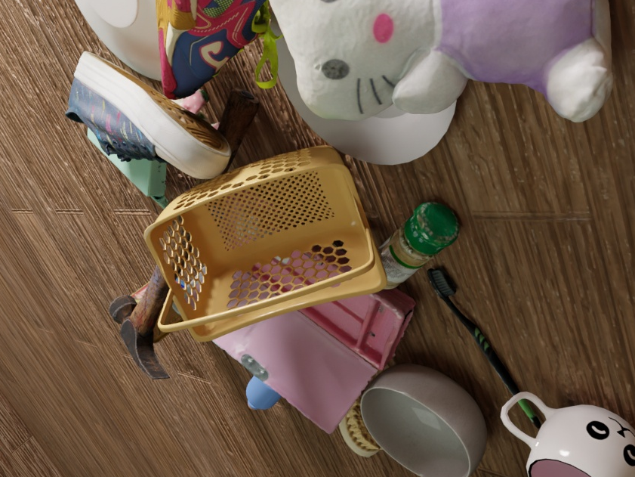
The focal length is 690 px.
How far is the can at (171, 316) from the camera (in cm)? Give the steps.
Edge pixels: (145, 283), (171, 333)
True size across the line of sight: about 7.9 cm
Size in the image = sqrt((171 - 145)^2 + (333 - 283)^2) = 56 px
Depth = focal length * true size / size in the image = 690 * 7.9 / 56 = 97.3 cm
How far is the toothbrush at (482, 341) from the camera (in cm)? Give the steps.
Edge pixels: (434, 267), (535, 427)
True size across the line of sight: about 17.5 cm
Size in the image = sqrt((535 - 434)^2 + (427 - 267)^2) = 189 px
Depth = focal length * true size / size in the image = 690 * 17.5 / 189 = 63.9 cm
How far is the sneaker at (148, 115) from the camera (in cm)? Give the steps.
Edge pixels: (74, 75), (224, 170)
True size across the line of sight: about 17.2 cm
Size in the image = sqrt((224 - 74)^2 + (170 - 75)^2) = 178 px
Depth = focal length * true size / size in the image = 690 * 17.2 / 178 = 66.7 cm
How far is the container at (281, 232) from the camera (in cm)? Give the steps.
Edge pixels: (156, 324), (380, 258)
True size across the line of sight: about 20.2 cm
Size in the image = sqrt((380 - 156)^2 + (324 - 258)^2) = 234 px
Depth = focal length * true size / size in the image = 690 * 20.2 / 234 = 59.6 cm
